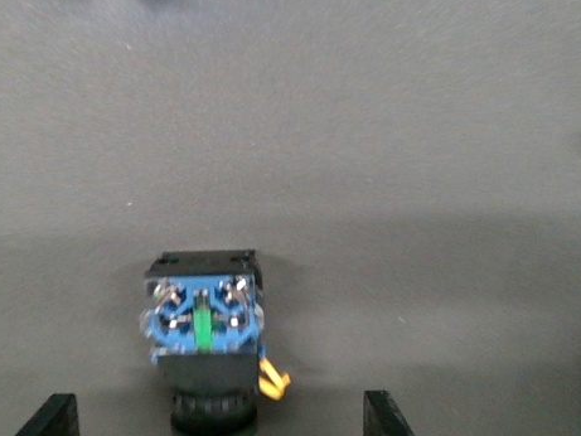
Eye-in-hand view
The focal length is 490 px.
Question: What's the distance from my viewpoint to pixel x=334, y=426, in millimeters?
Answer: I'd estimate 185mm.

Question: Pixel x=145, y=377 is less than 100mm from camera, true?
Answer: No

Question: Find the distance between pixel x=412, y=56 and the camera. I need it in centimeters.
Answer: The depth is 15.9cm.

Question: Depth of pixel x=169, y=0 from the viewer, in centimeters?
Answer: It's roughly 15.1cm from the lens.

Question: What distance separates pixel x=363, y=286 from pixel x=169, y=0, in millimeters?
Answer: 114mm or so.

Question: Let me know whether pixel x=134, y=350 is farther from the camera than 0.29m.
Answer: No

